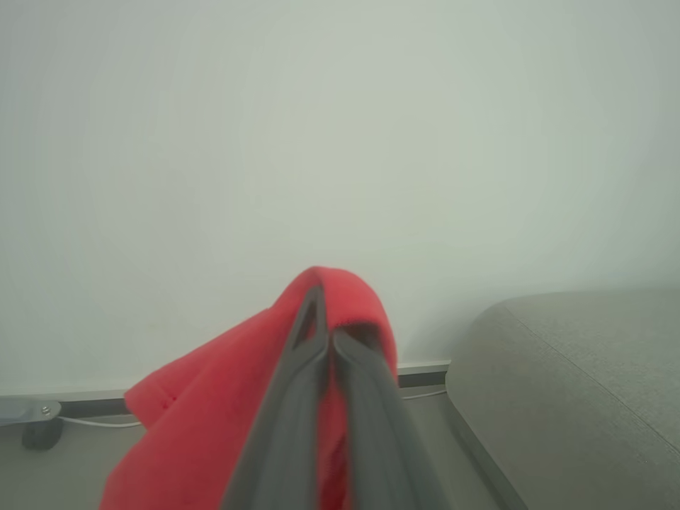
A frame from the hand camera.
From the lens, the point at x=513, y=262 is about 31.3 in away.
The real-world distance between the point at x=95, y=232 and the point at x=74, y=175 is approximately 3.6 in.
Of the point at x=596, y=103 and the point at x=95, y=232, the one sitting further away is the point at x=596, y=103.
The point at x=328, y=180 is at a depth of 23.4 in.
